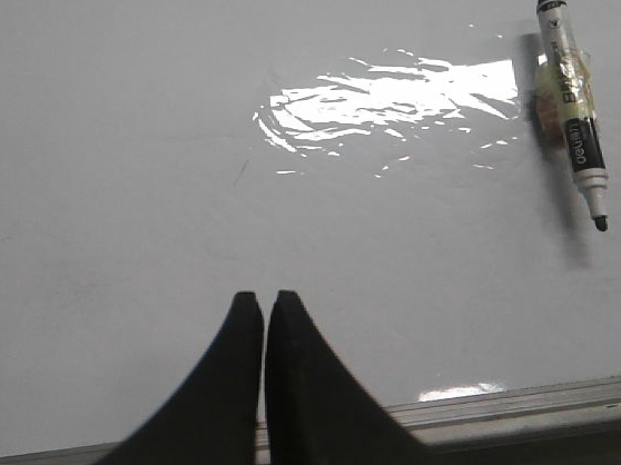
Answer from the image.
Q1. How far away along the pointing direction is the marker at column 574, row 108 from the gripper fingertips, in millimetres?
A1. 169 mm

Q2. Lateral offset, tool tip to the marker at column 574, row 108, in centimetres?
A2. right 15.5 cm

